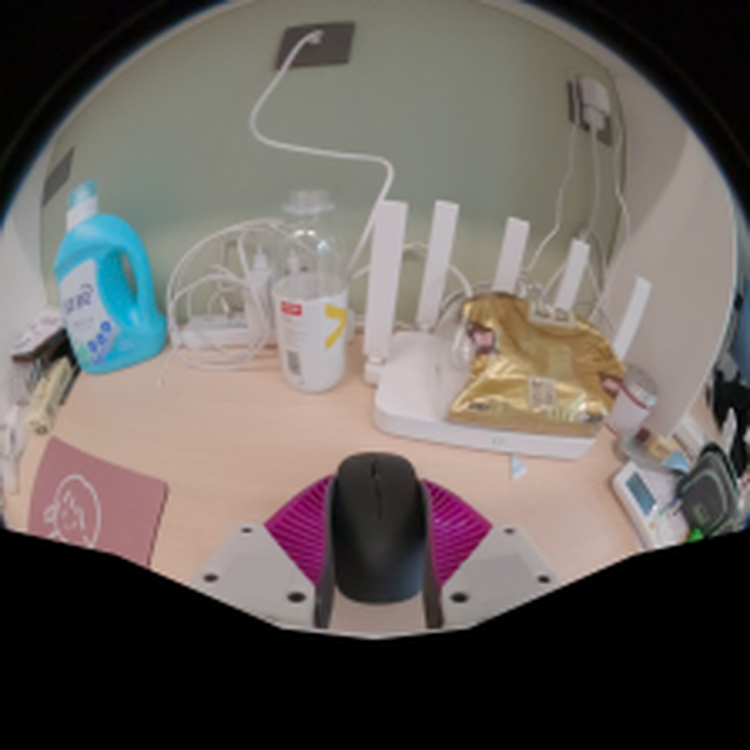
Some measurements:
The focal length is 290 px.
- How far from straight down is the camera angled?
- 50°.
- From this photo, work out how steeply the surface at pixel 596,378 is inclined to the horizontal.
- 73°.
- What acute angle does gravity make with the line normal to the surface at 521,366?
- 46°.
